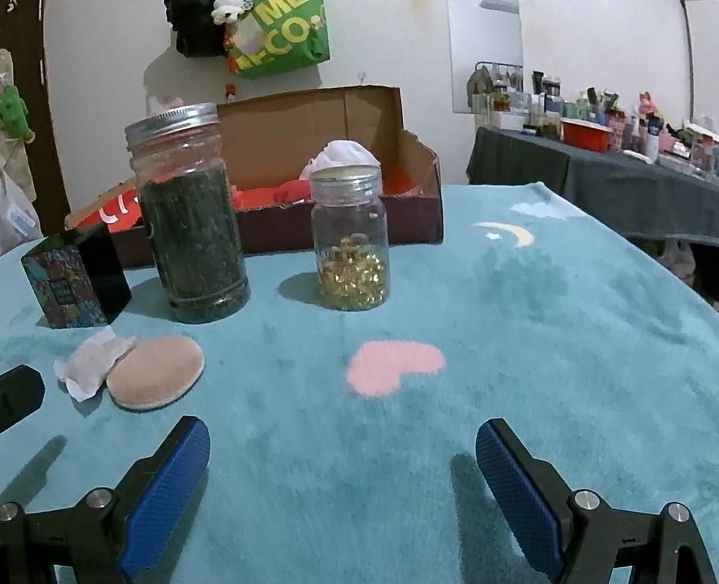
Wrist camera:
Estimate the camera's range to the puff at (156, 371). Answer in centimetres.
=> 15.5 cm
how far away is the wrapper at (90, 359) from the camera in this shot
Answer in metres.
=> 0.157 m
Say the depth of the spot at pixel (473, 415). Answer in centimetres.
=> 13.6 cm
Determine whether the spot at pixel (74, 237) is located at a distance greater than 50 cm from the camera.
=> No
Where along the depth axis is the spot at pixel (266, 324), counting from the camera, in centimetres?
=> 20.4 cm
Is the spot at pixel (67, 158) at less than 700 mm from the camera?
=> No
